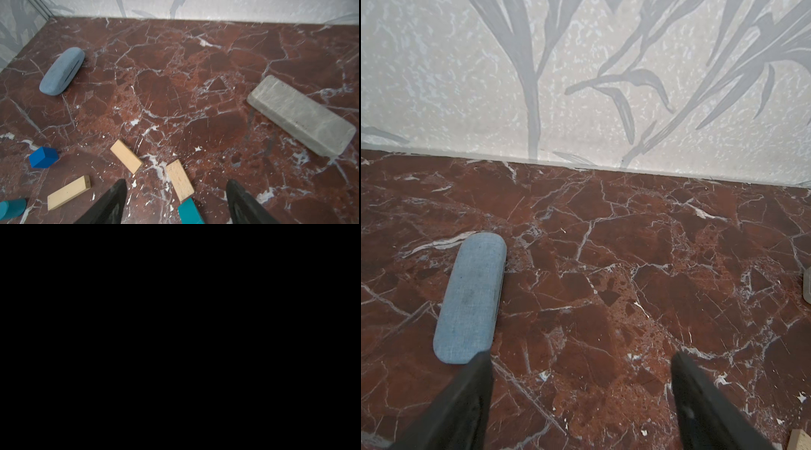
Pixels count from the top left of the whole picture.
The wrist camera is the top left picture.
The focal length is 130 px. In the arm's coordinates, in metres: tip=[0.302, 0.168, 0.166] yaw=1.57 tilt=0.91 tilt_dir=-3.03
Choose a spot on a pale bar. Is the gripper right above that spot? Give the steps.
Pale bar: at (179, 180)
Where the gripper would land: (185, 180)
Gap right in the image ≈ -0.010 m
Gap up in the image ≈ -0.001 m
Image right, in the arm's axes = (cos(yaw), sin(yaw)) = (cos(1.57), sin(1.57)) = (0.001, 1.000)
Image up, in the arm's axes = (-sin(yaw), cos(yaw)) = (-1.000, 0.001)
Move = gap right × image right + gap up × image up = -0.010 × (0.001, 1.000) + (-0.001) × (-1.000, 0.001) = (0.001, -0.010) m
Goal = tip + move = (0.302, 0.168) + (0.001, -0.010) = (0.303, 0.158) m
Distance to move = √(0.001² + (-0.010)²) = 0.010 m
Lined up (within 0.02 m)? 0.010 < 0.02, so yes
